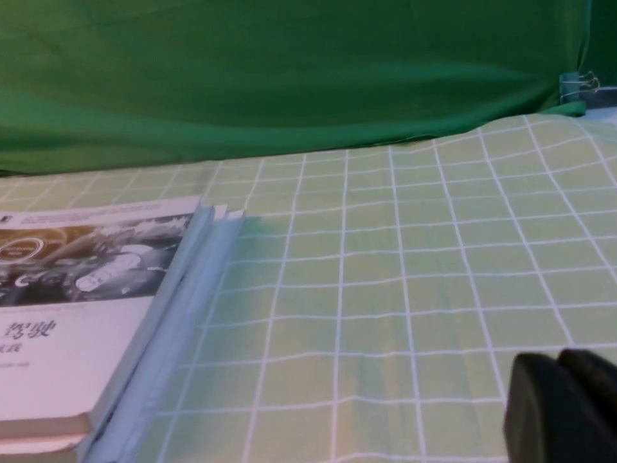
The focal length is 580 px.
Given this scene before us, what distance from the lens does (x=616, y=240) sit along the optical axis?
0.37m

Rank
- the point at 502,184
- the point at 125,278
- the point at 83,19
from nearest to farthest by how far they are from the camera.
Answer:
the point at 125,278
the point at 502,184
the point at 83,19

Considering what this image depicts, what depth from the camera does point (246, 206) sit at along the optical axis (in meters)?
0.50

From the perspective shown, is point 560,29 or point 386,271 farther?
point 560,29

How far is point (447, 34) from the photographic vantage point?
54.4 centimetres

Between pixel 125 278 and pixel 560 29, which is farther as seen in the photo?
pixel 560 29

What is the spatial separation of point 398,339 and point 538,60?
1.192ft

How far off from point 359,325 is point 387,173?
0.20m

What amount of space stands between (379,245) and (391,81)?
219mm

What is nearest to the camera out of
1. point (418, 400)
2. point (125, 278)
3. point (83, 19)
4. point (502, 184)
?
point (418, 400)

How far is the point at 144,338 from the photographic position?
337mm

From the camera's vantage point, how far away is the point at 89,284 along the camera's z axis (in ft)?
1.23

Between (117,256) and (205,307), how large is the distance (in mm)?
68

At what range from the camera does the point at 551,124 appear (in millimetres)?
518

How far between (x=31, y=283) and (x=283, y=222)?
182mm

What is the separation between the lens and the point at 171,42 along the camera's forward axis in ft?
1.87

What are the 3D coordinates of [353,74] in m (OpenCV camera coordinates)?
(0.044, -0.153, 0.568)

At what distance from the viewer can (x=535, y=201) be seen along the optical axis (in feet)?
1.40

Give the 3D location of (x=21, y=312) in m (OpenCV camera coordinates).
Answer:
(-0.173, 0.049, 0.363)

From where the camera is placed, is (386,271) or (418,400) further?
(386,271)

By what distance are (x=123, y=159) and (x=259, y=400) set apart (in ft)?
1.30

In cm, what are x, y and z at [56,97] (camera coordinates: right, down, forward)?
(-25.7, -13.7, 61.7)

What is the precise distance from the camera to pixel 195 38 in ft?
1.85
